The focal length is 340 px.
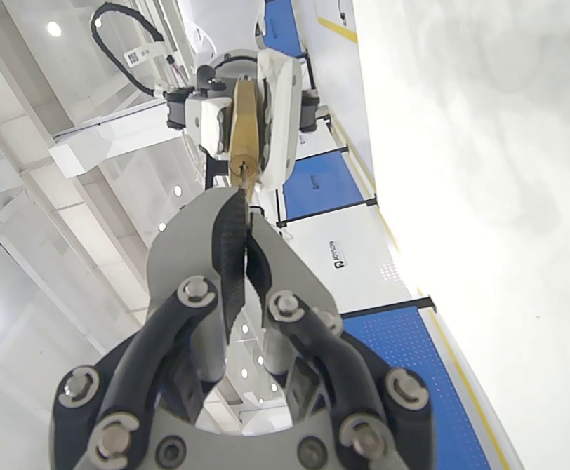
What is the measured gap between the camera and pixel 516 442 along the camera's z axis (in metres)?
0.39

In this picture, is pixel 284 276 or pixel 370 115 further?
pixel 370 115

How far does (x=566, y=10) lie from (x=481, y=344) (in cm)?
36.5

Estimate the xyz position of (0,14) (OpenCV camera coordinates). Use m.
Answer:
(-2.804, -2.185, 2.796)

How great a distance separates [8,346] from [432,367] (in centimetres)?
324.6

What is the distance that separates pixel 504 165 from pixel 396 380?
285 mm

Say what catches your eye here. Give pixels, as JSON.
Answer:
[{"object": "key", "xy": [245, 186]}]

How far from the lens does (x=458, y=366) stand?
2249mm

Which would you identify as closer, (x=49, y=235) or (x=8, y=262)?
(x=8, y=262)

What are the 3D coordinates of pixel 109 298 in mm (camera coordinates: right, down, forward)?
(-2107, 772, 3879)

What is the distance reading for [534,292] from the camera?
0.29 meters

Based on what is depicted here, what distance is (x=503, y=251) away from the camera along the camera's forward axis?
329 mm

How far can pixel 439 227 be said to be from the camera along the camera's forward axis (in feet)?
1.55

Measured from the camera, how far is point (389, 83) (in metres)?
0.52

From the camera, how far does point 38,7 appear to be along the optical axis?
125.70 inches

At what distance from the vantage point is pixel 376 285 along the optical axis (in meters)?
2.87

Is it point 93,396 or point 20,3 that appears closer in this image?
point 93,396

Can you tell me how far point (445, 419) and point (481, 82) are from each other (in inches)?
88.51
